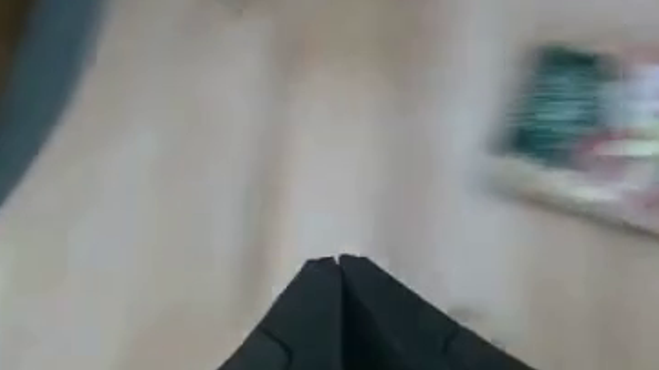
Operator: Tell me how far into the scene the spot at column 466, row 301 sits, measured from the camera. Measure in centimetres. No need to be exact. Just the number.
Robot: 19
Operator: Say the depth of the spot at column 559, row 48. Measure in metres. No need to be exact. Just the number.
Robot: 0.20
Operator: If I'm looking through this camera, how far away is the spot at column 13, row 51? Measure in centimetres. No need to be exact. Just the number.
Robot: 29
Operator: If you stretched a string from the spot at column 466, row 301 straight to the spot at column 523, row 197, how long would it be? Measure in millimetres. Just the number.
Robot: 37
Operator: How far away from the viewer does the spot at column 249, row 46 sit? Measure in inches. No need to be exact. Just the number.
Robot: 10
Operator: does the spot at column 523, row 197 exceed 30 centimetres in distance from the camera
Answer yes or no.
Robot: no
